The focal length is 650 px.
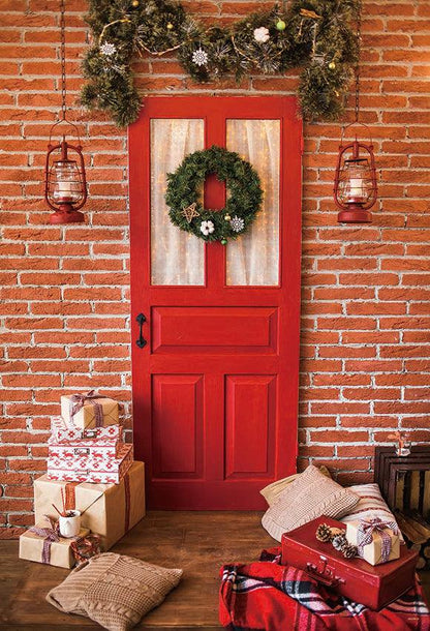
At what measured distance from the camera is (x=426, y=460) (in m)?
3.48

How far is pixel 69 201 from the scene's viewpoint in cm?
326

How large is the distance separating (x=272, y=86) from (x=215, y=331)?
4.39 ft

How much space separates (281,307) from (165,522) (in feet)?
4.33

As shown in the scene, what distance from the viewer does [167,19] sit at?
329cm

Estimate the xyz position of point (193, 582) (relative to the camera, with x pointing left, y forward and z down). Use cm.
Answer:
(9, 292, 119)

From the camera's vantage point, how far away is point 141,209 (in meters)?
3.49

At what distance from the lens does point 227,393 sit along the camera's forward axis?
3645 millimetres

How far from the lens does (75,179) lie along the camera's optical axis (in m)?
3.39

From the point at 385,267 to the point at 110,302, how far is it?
1519mm

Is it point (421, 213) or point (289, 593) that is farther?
point (421, 213)

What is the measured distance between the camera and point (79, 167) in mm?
3482

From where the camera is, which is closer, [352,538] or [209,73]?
[352,538]

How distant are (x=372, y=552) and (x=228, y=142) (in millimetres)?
2132

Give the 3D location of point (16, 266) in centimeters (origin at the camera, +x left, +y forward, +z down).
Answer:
(108, 356, -27)

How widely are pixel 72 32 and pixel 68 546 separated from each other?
2566 mm

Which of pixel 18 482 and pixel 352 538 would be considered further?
pixel 18 482

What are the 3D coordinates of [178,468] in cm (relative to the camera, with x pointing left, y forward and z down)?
(21, 369, 86)

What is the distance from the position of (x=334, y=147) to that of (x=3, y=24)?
6.06ft

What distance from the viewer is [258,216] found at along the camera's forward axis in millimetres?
3516

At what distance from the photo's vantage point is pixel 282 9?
335 centimetres
